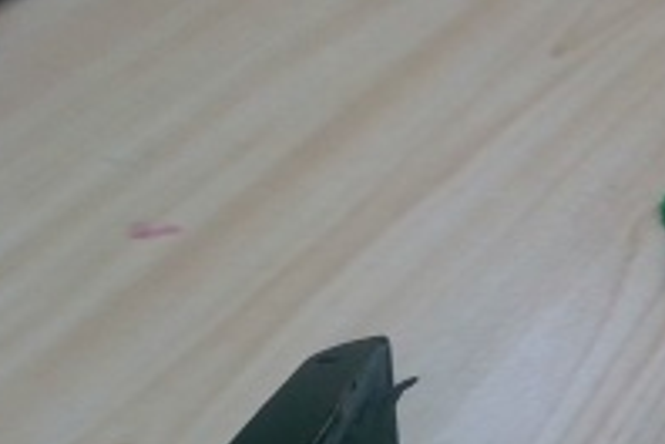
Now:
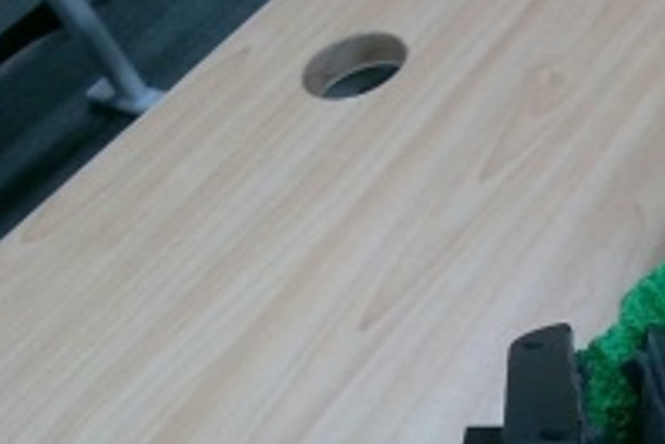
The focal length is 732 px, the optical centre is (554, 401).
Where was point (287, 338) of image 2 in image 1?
[473, 51]
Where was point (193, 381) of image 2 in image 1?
[371, 74]
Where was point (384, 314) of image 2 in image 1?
[577, 47]
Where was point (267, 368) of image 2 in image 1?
[451, 74]
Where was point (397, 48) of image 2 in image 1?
out of view
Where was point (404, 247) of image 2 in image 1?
out of view
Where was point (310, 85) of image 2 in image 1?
out of view
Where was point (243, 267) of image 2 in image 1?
out of view
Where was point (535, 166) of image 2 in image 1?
out of view
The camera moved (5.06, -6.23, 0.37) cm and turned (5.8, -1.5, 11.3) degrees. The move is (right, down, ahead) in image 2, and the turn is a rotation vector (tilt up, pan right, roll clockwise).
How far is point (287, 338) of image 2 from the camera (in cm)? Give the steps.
In image 1: (473, 51)
Lens distortion: small
Without the rotation = (473, 51) rotated by (-5.8, 1.5, -11.3) degrees = (438, 158)
Disparity in y = 158 − 338 = -180 px
Pixels from centre = 158 − 401 = -243 px
Depth = (focal length × move down − pixels from centre × move ahead) / disparity = (732 × (-6.23) − (-243) × 0.37) / (-180) = (-4560.36 − (-89.91)) / (-180) = -4470.45 / (-180) = 24.8 cm
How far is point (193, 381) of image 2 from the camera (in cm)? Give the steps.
In image 1: (371, 74)
Lens distortion: small
Without the rotation = (371, 74) rotated by (-5.8, 1.5, -11.3) degrees = (347, 199)
Disparity in y = 199 − 381 = -182 px
Pixels from centre = 199 − 401 = -202 px
Depth = (focal length × move down − pixels from centre × move ahead) / disparity = (732 × (-6.23) − (-202) × 0.37) / (-182) = (-4560.36 − (-74.74)) / (-182) = -4485.62 / (-182) = 24.6 cm
